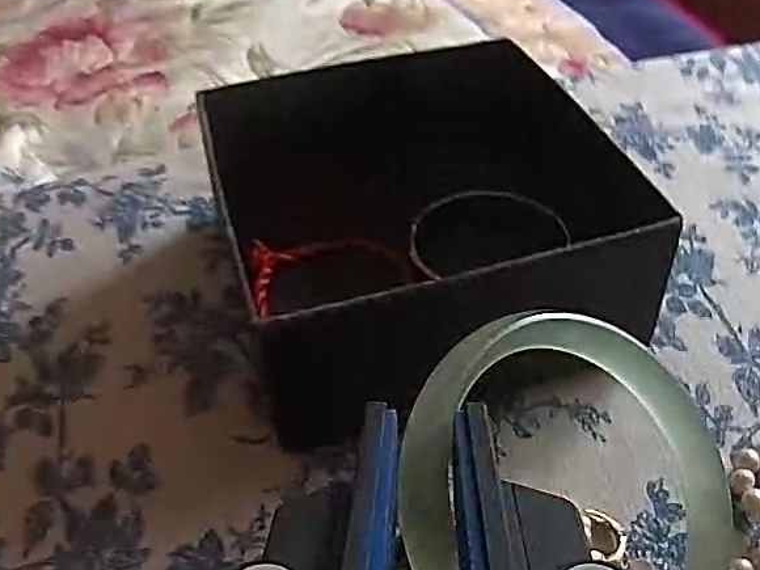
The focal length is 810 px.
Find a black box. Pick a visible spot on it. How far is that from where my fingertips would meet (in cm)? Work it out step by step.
Where the fingertips would meet: pixel (424, 437), depth ≈ 13.1 cm
Black box: pixel (350, 148), depth ≈ 31.8 cm
Forward = object depth − fingertip depth = 31.8 − 13.1 = 18.7 cm
Right of the fingertips ≈ -3.0 cm
Down from the fingertips ≈ -6.6 cm
Straight-line distance = √(forward² + right² + down²) = √(18.7² + (-3.0)² + (-6.6)²) = 20.1 cm
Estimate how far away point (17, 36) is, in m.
1.164
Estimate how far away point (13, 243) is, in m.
0.315
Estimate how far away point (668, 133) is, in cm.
37.5
